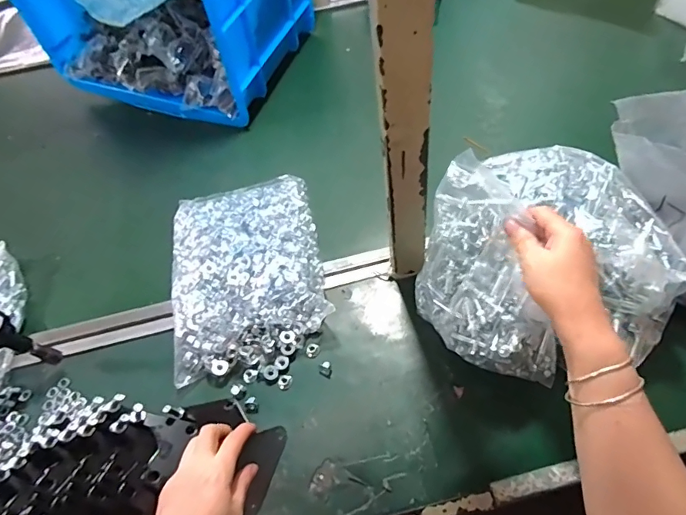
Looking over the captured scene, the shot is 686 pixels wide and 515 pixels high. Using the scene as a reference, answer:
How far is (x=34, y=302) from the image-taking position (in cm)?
65.2

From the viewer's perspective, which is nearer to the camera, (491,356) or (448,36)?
(491,356)

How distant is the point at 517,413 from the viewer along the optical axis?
471 mm

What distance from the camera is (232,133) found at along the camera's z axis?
0.772 meters

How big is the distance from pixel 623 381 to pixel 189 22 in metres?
0.802

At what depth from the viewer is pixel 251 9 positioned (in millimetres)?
702

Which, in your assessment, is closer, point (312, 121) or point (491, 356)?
point (491, 356)

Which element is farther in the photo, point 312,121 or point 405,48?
point 312,121

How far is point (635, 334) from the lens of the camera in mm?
472

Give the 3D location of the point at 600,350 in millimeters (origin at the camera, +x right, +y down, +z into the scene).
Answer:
(200, 72, 332)

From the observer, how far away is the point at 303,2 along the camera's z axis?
0.846 m

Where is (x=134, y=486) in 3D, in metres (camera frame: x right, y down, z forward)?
(-0.208, 0.230, 0.471)

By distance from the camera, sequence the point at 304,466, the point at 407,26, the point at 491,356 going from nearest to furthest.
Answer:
1. the point at 407,26
2. the point at 491,356
3. the point at 304,466

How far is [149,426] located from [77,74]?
2.098 feet

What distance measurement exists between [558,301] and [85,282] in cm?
63.8

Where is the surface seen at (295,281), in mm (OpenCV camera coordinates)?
(-56, 29, 549)

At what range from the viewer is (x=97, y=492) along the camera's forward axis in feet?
1.538

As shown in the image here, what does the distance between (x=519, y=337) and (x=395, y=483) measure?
7.74 inches

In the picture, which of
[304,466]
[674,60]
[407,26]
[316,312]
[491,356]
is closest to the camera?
[407,26]

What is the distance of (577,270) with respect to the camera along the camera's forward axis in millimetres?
358

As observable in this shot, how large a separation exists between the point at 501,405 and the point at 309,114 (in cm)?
55.2

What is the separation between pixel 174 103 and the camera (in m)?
0.800

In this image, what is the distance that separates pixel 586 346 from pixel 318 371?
30.1 centimetres
